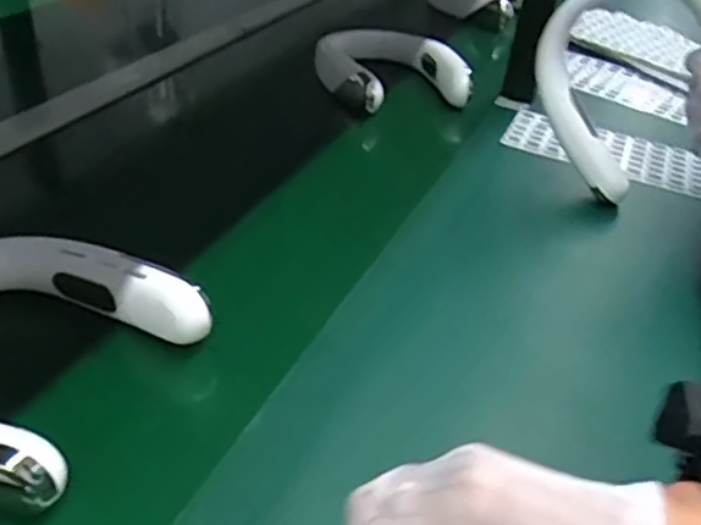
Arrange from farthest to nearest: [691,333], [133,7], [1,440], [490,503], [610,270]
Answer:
[133,7], [610,270], [691,333], [1,440], [490,503]

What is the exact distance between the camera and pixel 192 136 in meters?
2.533

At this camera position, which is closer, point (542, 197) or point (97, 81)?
point (542, 197)

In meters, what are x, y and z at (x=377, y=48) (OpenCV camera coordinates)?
(0.038, -0.298, 0.978)

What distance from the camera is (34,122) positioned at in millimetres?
1406

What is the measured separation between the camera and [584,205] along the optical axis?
73.8 cm

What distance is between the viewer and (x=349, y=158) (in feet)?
3.022

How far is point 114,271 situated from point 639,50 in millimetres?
960

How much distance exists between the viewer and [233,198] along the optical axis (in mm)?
2705

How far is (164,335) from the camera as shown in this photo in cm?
49.9

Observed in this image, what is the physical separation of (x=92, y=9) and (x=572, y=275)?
1.648 meters

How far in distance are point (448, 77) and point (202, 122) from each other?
5.898 ft

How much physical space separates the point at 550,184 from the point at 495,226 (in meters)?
0.077

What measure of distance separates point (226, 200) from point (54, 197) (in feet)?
3.776

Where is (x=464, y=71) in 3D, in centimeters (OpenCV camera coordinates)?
(14.6, -24.5, 90.1)

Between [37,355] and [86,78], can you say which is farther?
[86,78]

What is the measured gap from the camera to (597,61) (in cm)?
107.6

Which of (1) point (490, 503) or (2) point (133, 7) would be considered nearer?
(1) point (490, 503)

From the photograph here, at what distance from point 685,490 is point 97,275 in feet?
1.306

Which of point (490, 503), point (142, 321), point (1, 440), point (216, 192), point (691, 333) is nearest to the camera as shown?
point (490, 503)

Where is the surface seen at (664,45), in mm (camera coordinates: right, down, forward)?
(521, -359, 1164)

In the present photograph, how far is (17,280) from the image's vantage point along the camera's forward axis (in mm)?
521

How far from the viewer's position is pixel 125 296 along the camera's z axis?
0.501 meters
